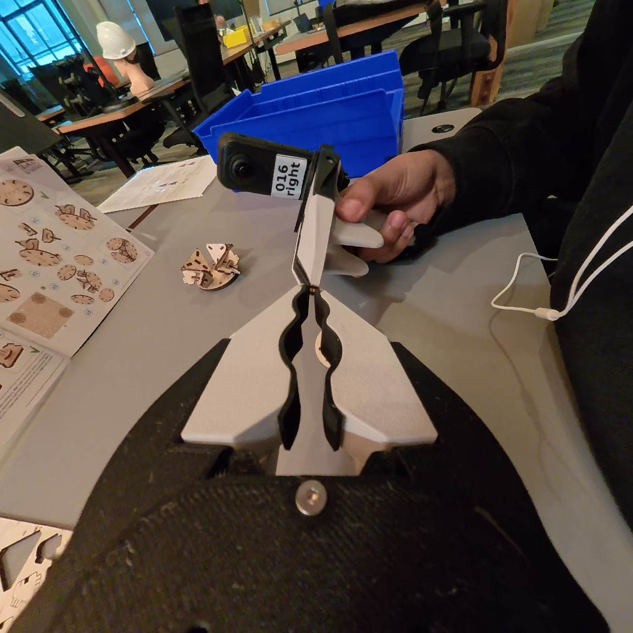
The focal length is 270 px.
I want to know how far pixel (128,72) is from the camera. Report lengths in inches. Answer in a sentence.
From where the picture was taken, pixel (128,72) is about 80.8 in away.
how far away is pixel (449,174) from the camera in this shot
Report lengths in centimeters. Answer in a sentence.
Pixel (449,174) is at a depth of 24.1 cm.
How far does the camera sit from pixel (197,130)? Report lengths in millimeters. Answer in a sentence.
Pixel (197,130) is at a depth of 397 mm.
